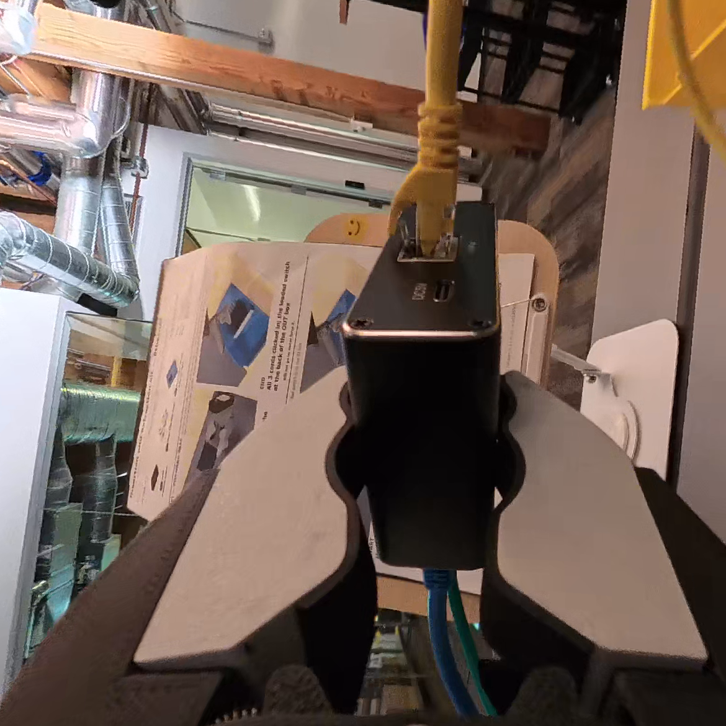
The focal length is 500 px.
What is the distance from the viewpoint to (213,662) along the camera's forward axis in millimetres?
62

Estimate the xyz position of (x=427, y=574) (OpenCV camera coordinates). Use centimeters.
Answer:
(1.7, 5.4, 12.0)

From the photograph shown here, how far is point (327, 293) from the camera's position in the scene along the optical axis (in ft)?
1.532

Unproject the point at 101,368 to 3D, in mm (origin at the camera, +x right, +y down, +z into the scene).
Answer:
(-1913, 92, 4124)

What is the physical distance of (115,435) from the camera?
4.416 meters

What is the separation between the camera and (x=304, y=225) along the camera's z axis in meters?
4.938

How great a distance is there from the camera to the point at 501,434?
10.1cm

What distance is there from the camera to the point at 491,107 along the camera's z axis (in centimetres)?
292.0

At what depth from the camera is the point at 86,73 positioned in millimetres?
3170

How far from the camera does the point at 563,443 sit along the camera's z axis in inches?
3.64

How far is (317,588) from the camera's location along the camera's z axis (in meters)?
0.069

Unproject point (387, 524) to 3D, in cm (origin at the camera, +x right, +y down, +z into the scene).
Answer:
(0.6, 3.6, 10.7)
